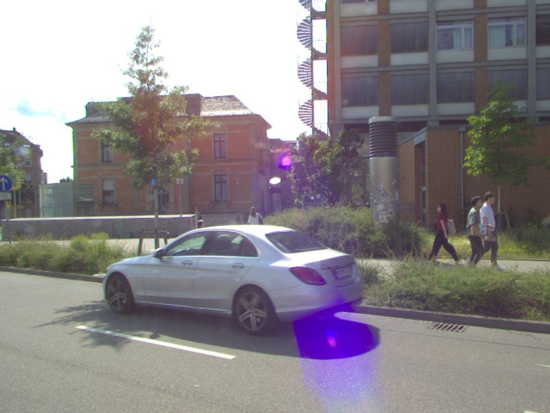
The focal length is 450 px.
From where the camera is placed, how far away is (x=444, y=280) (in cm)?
734

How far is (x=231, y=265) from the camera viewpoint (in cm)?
633

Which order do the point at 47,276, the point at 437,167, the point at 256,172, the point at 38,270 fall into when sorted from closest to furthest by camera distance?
1. the point at 47,276
2. the point at 38,270
3. the point at 437,167
4. the point at 256,172

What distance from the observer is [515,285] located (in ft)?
22.6

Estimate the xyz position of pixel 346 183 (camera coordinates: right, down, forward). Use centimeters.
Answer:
(515, -154, 3198)

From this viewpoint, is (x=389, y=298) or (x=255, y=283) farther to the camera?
(x=389, y=298)

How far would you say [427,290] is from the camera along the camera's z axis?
7124 mm

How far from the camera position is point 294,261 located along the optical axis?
5.87 meters

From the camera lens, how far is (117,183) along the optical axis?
48988 millimetres

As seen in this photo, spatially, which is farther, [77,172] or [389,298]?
[77,172]

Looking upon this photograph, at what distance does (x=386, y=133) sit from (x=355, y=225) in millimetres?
3028

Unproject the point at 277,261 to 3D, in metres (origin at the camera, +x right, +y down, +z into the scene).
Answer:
(0.04, 0.69, 5.95)

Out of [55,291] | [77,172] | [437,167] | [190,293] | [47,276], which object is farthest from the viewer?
[77,172]

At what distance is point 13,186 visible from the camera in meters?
16.5

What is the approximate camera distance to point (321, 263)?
571 cm

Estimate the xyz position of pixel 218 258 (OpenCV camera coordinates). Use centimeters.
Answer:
(-81, 71, 654)

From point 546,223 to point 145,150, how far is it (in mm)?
17260

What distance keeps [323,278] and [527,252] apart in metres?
9.49

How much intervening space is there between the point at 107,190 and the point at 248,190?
60.3 ft

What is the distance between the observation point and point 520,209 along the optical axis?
64.6 feet

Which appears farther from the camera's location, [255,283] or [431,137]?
[431,137]

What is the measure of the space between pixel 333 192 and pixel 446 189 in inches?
464

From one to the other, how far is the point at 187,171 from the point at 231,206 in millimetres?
34936
